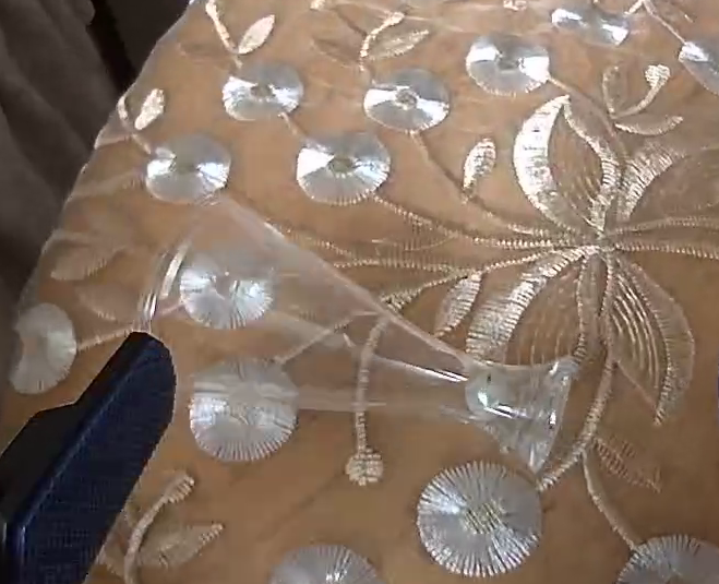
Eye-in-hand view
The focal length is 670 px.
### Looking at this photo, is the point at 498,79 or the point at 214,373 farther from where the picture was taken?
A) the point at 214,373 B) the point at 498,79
B

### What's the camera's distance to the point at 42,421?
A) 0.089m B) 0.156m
A

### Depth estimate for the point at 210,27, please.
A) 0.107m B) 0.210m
B

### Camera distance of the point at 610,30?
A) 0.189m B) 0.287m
A

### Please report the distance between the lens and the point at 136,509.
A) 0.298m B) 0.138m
B

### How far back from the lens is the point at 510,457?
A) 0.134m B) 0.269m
A

